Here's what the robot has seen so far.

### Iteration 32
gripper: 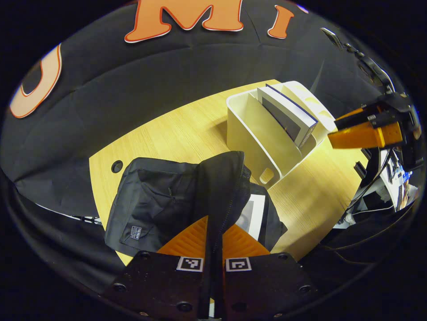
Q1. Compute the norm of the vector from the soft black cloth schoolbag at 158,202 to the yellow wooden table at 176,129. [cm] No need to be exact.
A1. 32 centimeters

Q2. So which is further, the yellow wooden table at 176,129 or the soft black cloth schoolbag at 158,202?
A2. The yellow wooden table


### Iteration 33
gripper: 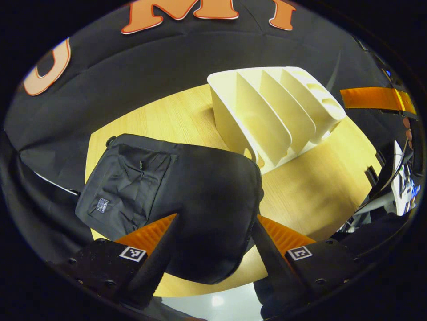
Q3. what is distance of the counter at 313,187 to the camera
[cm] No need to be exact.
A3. 32 centimeters

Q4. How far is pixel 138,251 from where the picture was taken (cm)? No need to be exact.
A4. 7 centimeters

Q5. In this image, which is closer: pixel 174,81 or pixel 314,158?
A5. Pixel 314,158

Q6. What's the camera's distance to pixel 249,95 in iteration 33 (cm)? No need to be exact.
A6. 30 centimeters

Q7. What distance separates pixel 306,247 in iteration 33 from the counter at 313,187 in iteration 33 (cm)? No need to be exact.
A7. 33 centimeters

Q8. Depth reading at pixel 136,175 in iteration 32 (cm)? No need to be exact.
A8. 34 centimeters

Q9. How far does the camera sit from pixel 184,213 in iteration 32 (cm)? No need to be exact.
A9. 31 centimeters

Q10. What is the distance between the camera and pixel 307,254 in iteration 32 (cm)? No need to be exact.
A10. 28 centimeters

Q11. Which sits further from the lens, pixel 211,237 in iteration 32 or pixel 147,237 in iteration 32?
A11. Pixel 147,237 in iteration 32

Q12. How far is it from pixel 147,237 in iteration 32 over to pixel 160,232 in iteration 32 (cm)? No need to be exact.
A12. 4 centimeters

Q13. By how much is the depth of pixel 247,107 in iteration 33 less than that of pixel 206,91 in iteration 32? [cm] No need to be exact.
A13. 20 centimeters

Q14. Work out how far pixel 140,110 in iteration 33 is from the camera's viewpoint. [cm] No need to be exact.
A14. 51 centimeters

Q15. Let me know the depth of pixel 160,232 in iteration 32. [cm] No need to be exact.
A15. 28 centimeters

